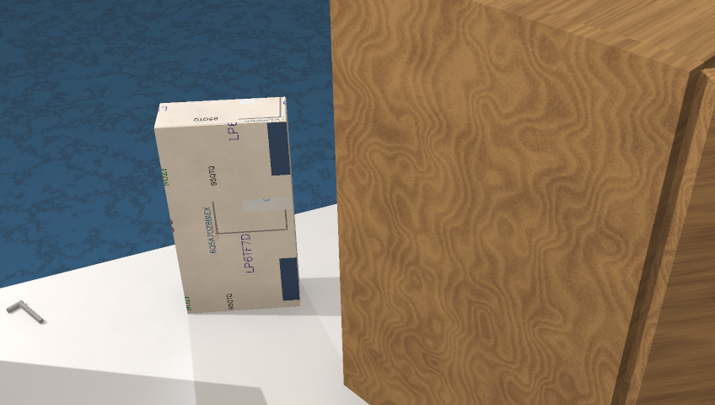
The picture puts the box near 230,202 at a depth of 63 cm.
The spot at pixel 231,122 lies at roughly 59 cm from the camera.
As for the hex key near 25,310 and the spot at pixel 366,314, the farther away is the hex key near 25,310.
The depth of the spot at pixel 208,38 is 321 cm.
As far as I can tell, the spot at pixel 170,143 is 60 cm from the camera.
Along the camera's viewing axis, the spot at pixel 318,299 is 70 cm out.
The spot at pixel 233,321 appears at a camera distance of 68 cm.
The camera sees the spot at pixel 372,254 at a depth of 52 cm.
